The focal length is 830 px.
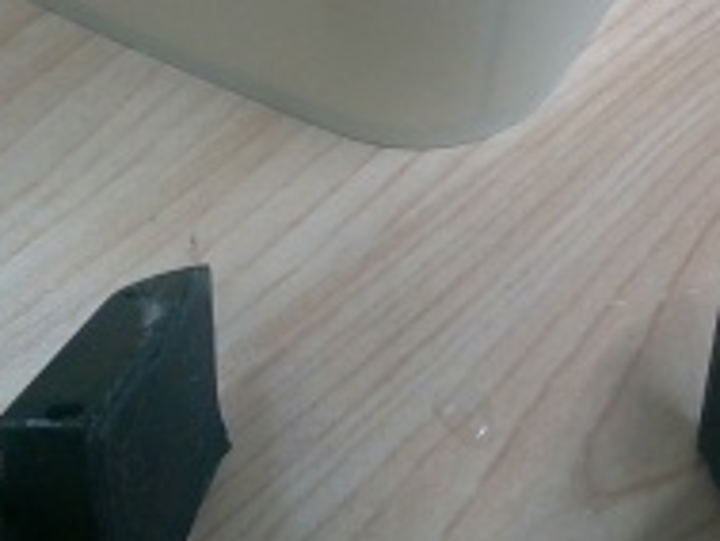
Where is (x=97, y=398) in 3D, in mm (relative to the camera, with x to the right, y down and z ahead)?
(-21, 10, 66)

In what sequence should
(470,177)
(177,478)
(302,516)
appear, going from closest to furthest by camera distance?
(177,478) → (302,516) → (470,177)

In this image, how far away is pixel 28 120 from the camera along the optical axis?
13.0cm

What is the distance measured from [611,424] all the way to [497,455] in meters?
0.015

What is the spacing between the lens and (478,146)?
126 millimetres

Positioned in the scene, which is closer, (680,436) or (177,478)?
(177,478)

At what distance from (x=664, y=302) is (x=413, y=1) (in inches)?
2.06

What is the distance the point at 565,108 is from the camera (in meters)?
0.129

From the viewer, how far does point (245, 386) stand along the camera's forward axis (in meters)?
0.108

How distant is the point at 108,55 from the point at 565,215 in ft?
0.253

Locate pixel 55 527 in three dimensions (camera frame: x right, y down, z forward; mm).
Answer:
(-24, 20, 65)

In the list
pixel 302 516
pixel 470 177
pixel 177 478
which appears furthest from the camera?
pixel 470 177

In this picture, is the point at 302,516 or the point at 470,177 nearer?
the point at 302,516

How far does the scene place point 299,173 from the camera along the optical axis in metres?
0.124

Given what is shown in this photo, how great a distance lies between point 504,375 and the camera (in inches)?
4.25

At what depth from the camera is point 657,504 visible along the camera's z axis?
0.099 meters

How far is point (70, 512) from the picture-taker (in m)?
0.064

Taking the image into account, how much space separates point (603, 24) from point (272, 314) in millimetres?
75

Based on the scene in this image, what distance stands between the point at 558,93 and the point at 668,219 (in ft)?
0.090

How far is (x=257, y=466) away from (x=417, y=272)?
0.034 m

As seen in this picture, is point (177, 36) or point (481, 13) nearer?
point (481, 13)

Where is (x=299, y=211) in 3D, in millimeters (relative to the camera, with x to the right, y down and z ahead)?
(-9, -8, 121)

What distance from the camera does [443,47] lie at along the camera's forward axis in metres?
0.108
